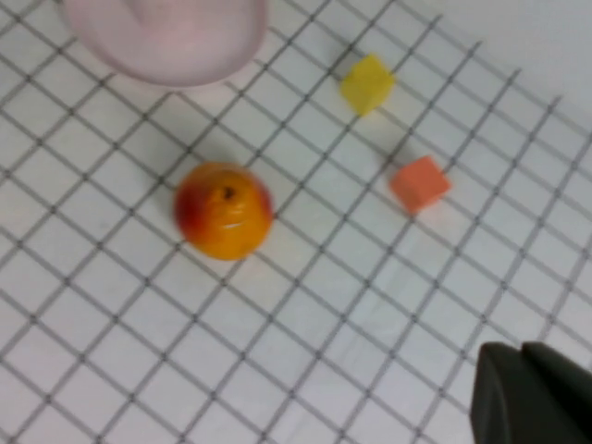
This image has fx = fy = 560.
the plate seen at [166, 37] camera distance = 20in.
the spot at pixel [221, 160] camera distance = 19in.
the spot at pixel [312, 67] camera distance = 20in.
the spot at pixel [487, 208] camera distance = 19in.
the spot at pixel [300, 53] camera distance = 20in.
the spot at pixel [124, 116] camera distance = 19in.
